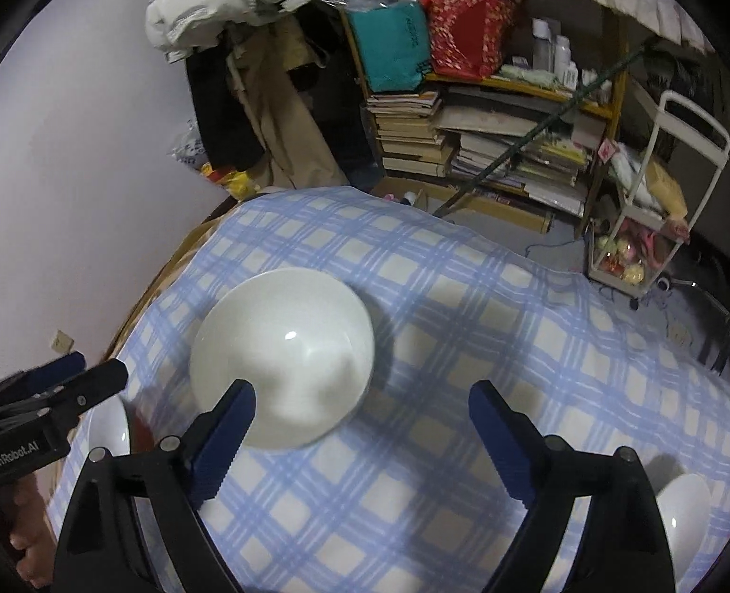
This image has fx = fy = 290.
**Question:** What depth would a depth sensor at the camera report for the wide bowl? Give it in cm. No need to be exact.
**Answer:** 23 centimetres

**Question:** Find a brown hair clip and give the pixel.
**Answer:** This image doesn't seem to have a brown hair clip in it.

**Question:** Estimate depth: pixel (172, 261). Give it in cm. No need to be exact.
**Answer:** 44 centimetres

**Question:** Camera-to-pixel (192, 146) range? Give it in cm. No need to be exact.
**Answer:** 76 centimetres

